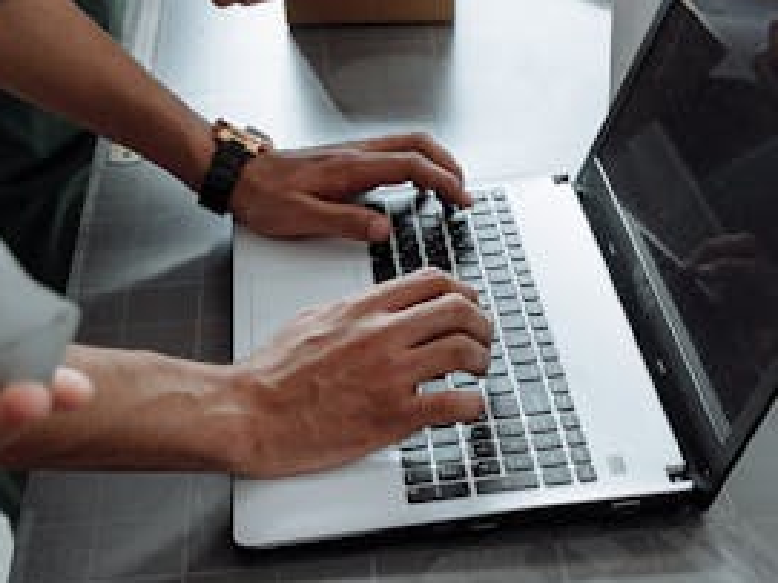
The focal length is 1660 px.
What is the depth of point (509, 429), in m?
0.90
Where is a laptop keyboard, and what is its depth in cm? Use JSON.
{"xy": [512, 374], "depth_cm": 93.5}
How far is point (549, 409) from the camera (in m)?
0.91
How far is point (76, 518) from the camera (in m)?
0.89
